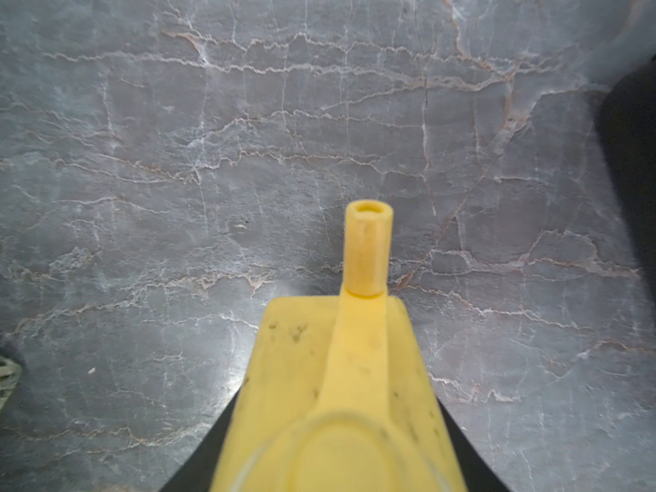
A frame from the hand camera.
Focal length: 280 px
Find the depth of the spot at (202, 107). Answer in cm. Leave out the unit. 12.0
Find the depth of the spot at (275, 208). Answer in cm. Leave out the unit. 12.5
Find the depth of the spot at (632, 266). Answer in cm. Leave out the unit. 12.2
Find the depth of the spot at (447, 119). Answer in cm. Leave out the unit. 11.7
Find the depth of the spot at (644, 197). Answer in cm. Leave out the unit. 10.5
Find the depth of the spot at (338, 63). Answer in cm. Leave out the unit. 11.5
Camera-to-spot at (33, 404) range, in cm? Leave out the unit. 14.3
